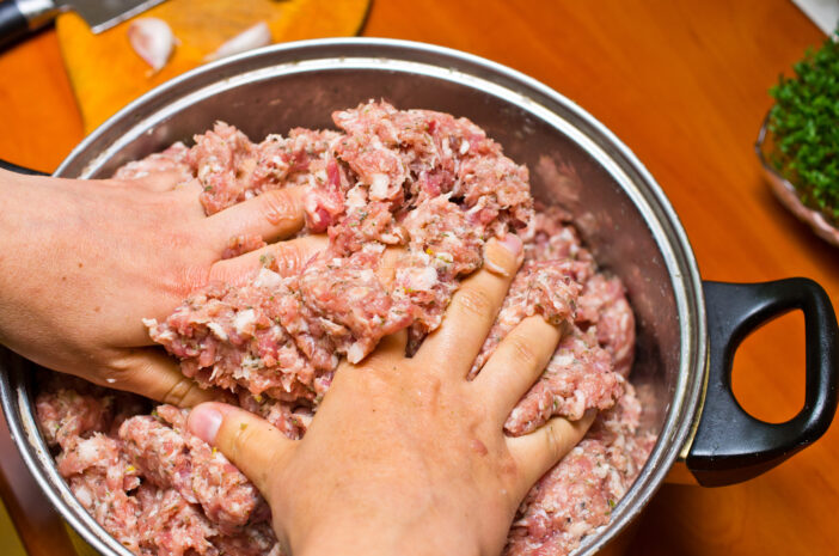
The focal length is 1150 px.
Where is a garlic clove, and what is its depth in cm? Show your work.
Location: (244, 42)
Edges: (206, 59), (270, 30)
Apparent size = √((270 − 206)² + (59 − 30)²) = 70 px
True size ≈ 3.0 cm
Depth = focal length × true size ÷ apparent size = 1150 × 3.0 ÷ 70 = 49.3 cm
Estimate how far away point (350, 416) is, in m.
0.336
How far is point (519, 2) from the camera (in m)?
0.528
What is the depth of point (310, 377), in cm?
35.8
